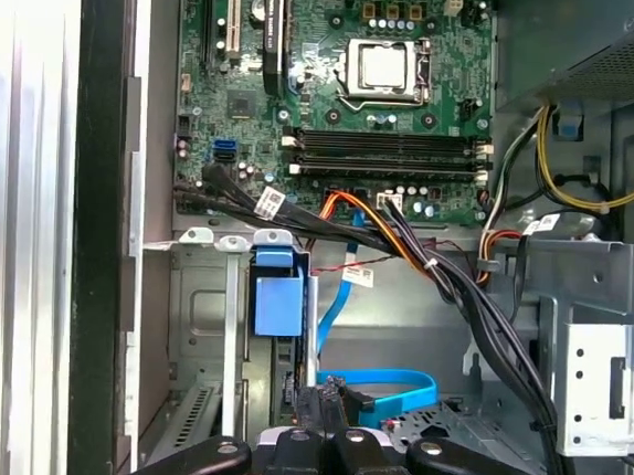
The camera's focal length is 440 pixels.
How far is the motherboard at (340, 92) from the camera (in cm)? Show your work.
Physical size ~ 24.2 cm
Endpoints: (178, 90), (490, 95)
Apparent size = sqrt((490 - 178)**2 + (95 - 90)**2) = 312 px
Distance = focal length * physical size / apparent size = 440 * 24.2 / 312 = 34.1 cm
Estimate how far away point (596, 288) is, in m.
0.23
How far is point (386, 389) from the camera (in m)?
0.35
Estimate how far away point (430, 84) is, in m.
0.34
